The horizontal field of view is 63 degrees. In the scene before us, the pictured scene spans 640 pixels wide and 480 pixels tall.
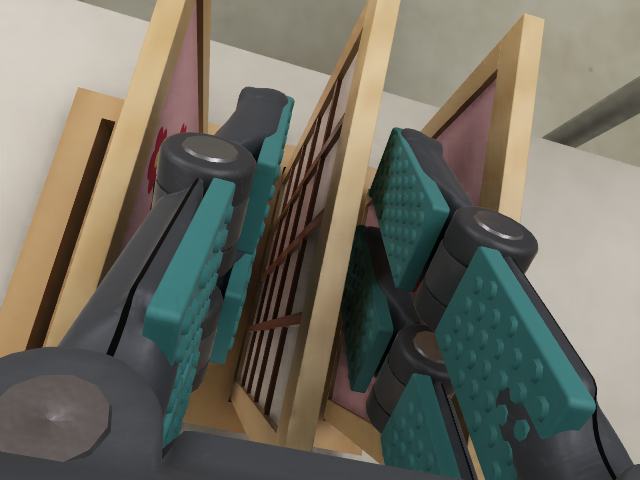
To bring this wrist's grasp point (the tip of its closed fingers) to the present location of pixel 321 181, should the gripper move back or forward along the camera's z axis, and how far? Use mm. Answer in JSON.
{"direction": "forward", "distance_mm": 30}

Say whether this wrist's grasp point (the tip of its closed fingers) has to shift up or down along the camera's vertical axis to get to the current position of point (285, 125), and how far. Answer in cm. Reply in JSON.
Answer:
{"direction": "up", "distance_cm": 2.1}

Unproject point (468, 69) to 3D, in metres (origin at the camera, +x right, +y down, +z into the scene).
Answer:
(0.361, -0.414, 1.257)

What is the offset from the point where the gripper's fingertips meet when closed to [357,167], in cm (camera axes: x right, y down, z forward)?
(0.9, -1.4, -0.9)

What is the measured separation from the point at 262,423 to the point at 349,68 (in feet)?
0.354

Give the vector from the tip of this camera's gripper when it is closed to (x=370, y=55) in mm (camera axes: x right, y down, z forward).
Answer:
(13, -42, -3)

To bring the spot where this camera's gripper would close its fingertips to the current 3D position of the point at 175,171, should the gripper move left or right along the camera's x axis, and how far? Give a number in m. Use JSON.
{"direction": "left", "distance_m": 0.022}

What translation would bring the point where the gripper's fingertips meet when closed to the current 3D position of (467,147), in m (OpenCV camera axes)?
(0.047, -0.026, 0.032)

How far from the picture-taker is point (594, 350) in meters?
0.337

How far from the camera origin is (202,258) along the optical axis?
6.1 cm

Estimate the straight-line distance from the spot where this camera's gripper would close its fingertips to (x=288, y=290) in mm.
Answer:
47

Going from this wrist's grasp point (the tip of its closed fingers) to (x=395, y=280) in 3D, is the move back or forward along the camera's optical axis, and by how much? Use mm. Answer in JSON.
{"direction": "back", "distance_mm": 23}

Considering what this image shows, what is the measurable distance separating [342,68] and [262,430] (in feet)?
0.361

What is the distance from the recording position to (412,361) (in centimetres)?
10.3

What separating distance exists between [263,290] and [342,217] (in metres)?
0.132

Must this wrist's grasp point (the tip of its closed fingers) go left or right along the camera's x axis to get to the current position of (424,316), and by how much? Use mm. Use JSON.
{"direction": "right", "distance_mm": 20}

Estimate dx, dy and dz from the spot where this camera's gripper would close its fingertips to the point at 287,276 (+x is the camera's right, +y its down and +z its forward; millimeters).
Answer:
(-11, 16, 52)

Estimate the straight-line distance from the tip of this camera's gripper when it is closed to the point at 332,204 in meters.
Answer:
0.011

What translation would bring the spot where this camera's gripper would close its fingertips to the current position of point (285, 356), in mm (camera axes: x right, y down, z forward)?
(-9, 35, 14)

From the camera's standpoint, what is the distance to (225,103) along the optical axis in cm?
32.0
